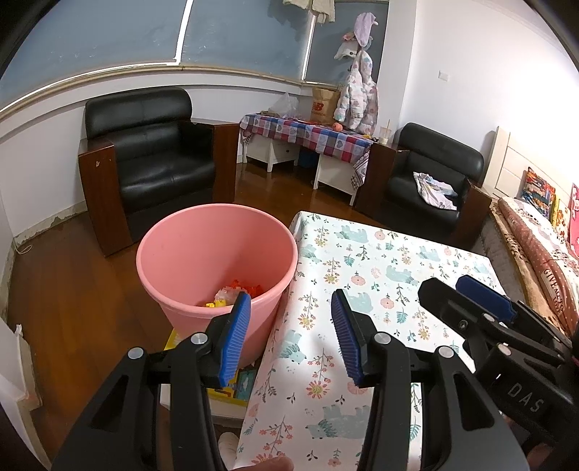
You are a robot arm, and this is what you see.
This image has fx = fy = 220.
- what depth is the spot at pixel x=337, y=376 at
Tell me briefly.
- It's roughly 19.7 cm from the lens.
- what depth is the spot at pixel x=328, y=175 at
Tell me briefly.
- It's roughly 174.6 cm from the lens.
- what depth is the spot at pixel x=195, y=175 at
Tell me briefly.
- It's roughly 106.2 cm from the lens.
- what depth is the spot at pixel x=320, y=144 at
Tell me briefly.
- It's roughly 161.3 cm from the lens.
